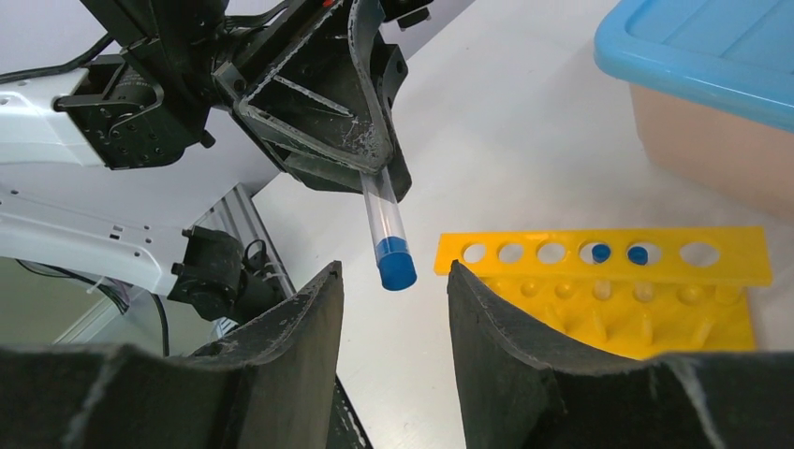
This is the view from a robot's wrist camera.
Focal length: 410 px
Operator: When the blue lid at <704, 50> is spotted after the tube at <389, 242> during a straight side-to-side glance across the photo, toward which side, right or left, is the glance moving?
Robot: right
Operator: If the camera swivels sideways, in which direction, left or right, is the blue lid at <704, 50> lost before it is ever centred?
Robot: left
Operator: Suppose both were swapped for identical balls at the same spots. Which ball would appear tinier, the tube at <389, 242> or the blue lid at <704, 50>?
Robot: the blue lid
